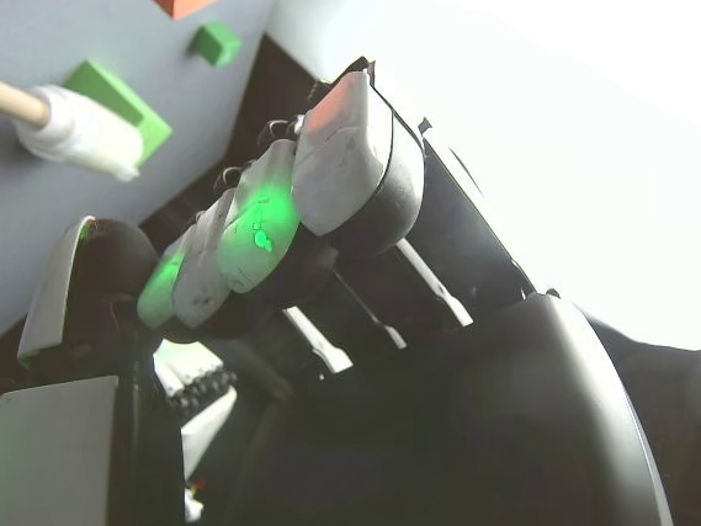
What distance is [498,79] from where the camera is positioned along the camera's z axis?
0.58 m

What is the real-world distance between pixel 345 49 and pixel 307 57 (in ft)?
0.23

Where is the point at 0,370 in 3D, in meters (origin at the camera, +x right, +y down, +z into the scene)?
(-0.574, 0.176, 0.661)

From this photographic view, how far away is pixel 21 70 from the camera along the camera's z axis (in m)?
0.30

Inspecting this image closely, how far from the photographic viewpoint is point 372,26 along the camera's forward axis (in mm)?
601

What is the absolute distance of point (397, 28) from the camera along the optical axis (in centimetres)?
59.1

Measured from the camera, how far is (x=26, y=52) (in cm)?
29.7

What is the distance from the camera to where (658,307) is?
0.70 metres

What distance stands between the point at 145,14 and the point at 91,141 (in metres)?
0.16

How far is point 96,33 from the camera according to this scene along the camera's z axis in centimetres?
34.0

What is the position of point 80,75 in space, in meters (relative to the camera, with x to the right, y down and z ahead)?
(-0.225, -0.156, 0.353)

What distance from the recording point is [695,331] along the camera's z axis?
0.70 meters

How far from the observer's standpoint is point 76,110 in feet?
0.90

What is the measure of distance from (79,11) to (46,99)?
0.10 metres

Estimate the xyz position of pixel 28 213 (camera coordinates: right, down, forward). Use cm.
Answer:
(-35.4, -5.4, 45.8)

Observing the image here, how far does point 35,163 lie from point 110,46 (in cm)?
13.8
